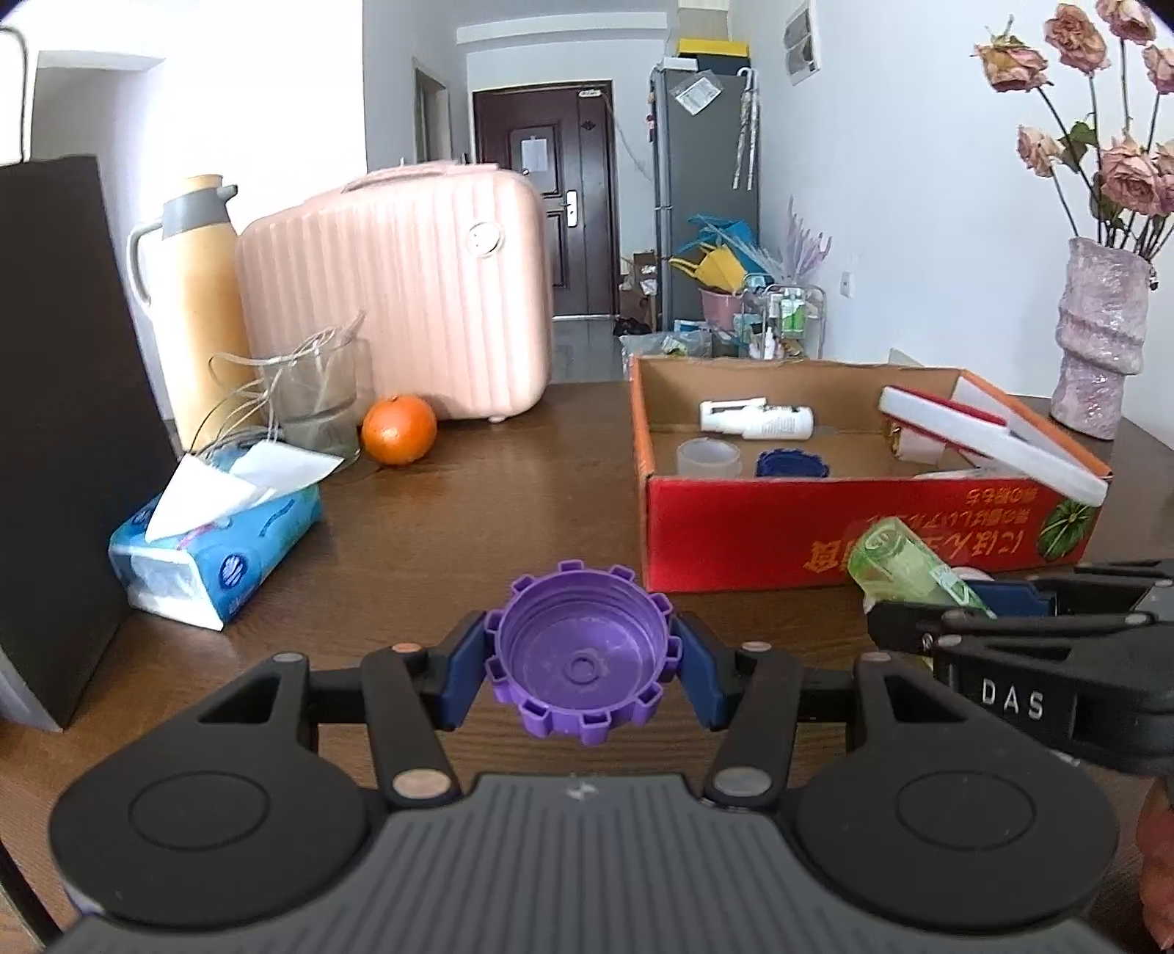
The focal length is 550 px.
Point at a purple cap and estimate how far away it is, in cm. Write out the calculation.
Pixel: (585, 650)
Edges: (493, 640), (678, 665)
Size in the image = sqrt((678 - 493)^2 + (665 - 640)^2) = 187 px
True size: about 4.7 cm
Distance = focal length * true size / size in the image = 550 * 4.7 / 187 = 13.8 cm
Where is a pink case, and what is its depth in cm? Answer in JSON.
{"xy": [438, 249], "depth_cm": 42.9}
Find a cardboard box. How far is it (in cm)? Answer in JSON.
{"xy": [706, 534], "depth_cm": 26.9}
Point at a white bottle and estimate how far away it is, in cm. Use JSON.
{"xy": [752, 419], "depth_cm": 45.2}
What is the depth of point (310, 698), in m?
0.089
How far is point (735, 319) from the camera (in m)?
2.323
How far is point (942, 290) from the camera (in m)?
1.113
